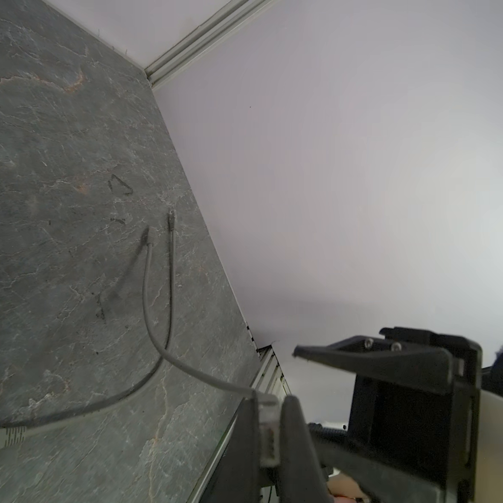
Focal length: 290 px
the plug at (268, 425) left-right offset = 0.1 in right
